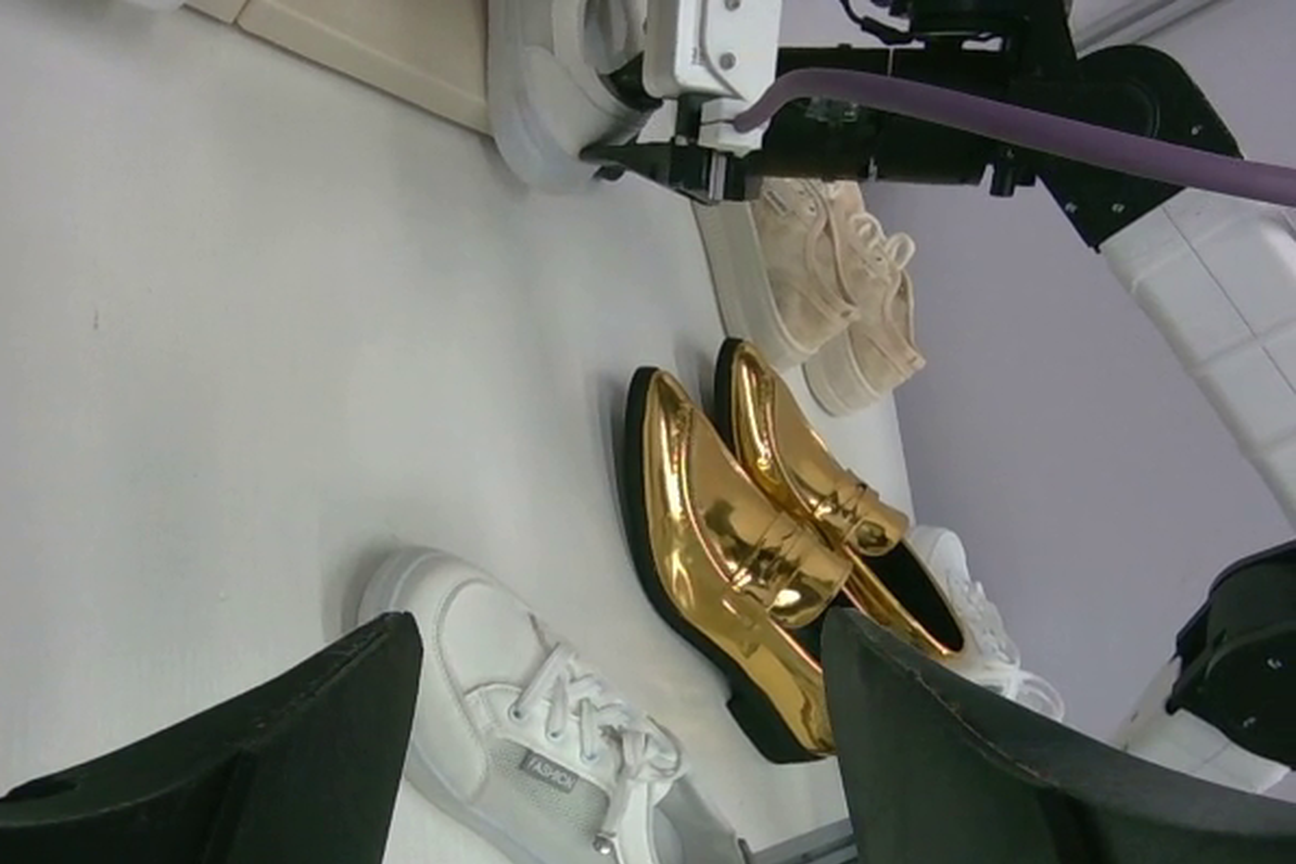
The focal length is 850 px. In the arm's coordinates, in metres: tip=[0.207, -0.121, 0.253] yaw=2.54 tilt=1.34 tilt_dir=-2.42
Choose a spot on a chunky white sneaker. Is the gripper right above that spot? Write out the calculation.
Chunky white sneaker: at (526, 747)
Going straight down, the gripper lands at: (140, 735)
Gap right in the image ≈ 0.141 m
Gap up in the image ≈ 0.003 m
Image right, in the arm's axes = (cos(yaw), sin(yaw)) = (cos(2.54), sin(2.54)) = (-0.824, 0.566)
Image up, in the arm's axes = (-sin(yaw), cos(yaw)) = (-0.566, -0.824)
Move = gap right × image right + gap up × image up = 0.141 × (-0.824, 0.566) + 0.003 × (-0.566, -0.824) = (-0.118, 0.077) m
Target = tip + move = (0.207, -0.121) + (-0.118, 0.077) = (0.089, -0.044) m
Distance to move = √((-0.118)² + 0.077²) = 0.141 m
Lined up (within 0.02 m)? 0.141 ≥ 0.02, so no
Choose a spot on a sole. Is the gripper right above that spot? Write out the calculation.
Sole: at (747, 704)
Going straight down, the gripper lands at: (140, 735)
Gap right in the image ≈ 0.362 m
Gap up in the image ≈ 0.051 m
Image right, in the arm's axes = (cos(yaw), sin(yaw)) = (cos(2.54), sin(2.54)) = (-0.824, 0.566)
Image up, in the arm's axes = (-sin(yaw), cos(yaw)) = (-0.566, -0.824)
Move = gap right × image right + gap up × image up = 0.362 × (-0.824, 0.566) + 0.051 × (-0.566, -0.824) = (-0.327, 0.163) m
Target = tip + move = (0.207, -0.121) + (-0.327, 0.163) = (-0.120, 0.042) m
Distance to move = √((-0.327)² + 0.163²) = 0.365 m
Lined up (within 0.02 m)? 0.365 ≥ 0.02, so no
